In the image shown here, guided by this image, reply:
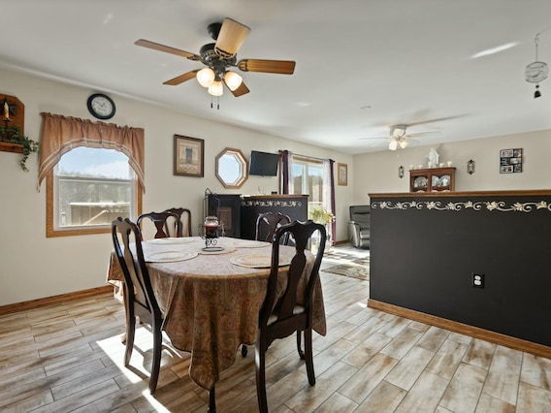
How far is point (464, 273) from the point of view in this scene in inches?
102

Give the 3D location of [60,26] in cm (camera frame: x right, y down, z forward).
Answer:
(-165, -138, 212)

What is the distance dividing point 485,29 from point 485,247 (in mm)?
1749

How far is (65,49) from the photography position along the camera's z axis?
244 centimetres

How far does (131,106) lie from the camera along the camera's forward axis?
3675 millimetres

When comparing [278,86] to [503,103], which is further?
[503,103]

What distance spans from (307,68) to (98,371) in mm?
3099

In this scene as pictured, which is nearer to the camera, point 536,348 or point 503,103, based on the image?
point 536,348

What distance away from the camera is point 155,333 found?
5.29 ft

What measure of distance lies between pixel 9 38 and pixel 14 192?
1456 mm

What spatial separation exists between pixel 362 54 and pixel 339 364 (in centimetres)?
260

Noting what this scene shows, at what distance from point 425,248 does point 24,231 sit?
4097mm

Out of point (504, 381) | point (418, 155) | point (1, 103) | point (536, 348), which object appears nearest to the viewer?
point (504, 381)

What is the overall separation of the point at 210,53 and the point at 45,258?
2806 millimetres

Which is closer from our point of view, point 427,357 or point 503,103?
point 427,357

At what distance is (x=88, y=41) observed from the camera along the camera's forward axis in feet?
7.58

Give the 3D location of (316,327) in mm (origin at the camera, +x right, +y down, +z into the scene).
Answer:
(266, 790, 1863)

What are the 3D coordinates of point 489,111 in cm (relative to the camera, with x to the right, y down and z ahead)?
(318, -141, 434)

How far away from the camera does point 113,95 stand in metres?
3.51

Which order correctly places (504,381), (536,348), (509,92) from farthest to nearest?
(509,92) > (536,348) > (504,381)

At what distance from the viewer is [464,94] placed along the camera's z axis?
363 centimetres

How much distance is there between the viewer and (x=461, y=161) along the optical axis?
6.40 metres

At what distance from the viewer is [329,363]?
2038mm
